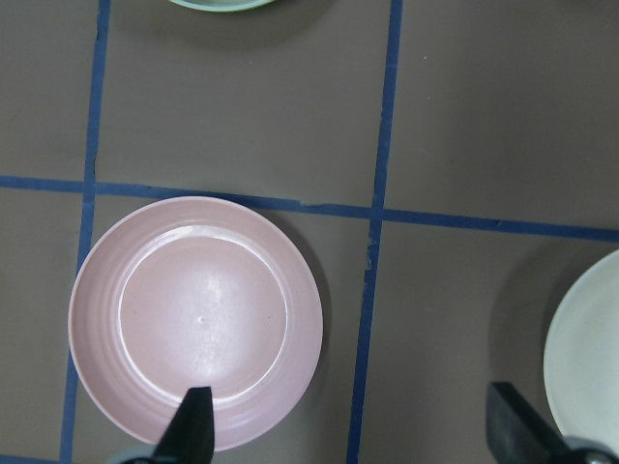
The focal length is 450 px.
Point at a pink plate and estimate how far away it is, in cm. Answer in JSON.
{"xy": [194, 294], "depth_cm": 38.0}
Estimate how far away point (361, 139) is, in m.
0.38
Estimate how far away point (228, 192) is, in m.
0.38
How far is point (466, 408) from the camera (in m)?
0.38
